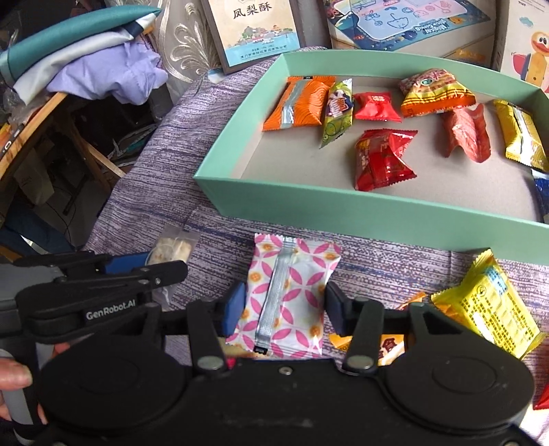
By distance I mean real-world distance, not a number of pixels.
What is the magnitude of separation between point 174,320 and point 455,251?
197mm

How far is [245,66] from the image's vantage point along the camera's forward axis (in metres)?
0.419

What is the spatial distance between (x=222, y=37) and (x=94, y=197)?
146.8cm

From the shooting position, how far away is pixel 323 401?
0.144 ft

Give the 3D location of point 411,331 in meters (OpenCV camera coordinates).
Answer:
(0.041, 0.034, 0.070)

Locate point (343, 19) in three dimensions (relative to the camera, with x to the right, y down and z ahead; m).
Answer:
(0.105, -0.363, 0.328)

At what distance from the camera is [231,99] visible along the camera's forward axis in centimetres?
36.5

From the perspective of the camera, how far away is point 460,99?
0.628 ft

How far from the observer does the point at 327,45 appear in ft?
1.347

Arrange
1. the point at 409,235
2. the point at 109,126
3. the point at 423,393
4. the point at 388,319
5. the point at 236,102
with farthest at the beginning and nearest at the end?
the point at 109,126 > the point at 236,102 > the point at 409,235 > the point at 388,319 > the point at 423,393

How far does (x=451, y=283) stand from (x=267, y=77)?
0.963ft

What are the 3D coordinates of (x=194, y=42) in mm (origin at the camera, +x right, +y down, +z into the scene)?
(-185, -377, 399)

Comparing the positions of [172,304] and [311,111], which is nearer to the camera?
[172,304]

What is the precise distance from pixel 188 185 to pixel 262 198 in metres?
0.134

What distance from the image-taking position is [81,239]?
3.773 ft

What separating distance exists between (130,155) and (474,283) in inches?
36.53

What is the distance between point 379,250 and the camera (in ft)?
0.613

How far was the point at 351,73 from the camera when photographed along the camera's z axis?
0.294 m

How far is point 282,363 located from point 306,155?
0.225 metres

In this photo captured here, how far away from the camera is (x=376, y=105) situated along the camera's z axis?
0.243 m

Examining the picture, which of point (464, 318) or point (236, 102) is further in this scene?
point (236, 102)

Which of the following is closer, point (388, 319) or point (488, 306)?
point (388, 319)

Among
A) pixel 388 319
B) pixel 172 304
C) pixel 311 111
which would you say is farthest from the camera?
pixel 311 111
